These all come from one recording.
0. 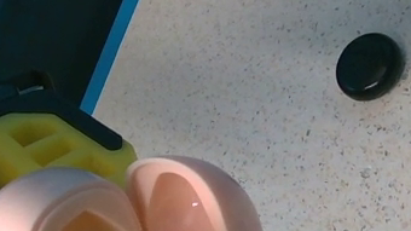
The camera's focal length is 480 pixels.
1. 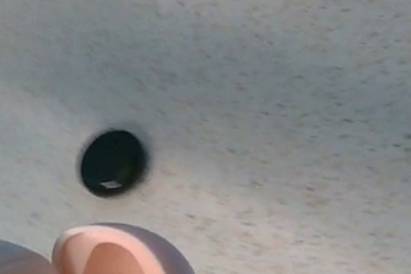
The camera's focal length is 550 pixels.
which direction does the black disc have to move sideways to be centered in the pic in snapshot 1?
right
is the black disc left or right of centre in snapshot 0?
right
